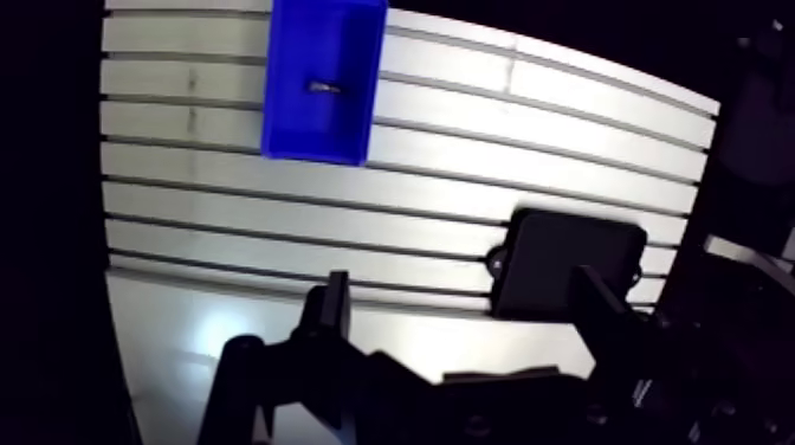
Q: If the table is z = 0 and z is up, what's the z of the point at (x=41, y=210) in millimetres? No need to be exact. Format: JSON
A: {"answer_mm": 19}
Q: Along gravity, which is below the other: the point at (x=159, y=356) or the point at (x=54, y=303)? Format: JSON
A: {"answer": "point at (x=159, y=356)"}
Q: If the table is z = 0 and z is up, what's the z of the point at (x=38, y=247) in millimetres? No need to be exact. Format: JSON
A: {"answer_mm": 19}
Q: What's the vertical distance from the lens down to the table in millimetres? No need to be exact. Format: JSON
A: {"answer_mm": 491}
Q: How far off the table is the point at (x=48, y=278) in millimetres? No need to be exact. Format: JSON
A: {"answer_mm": 21}
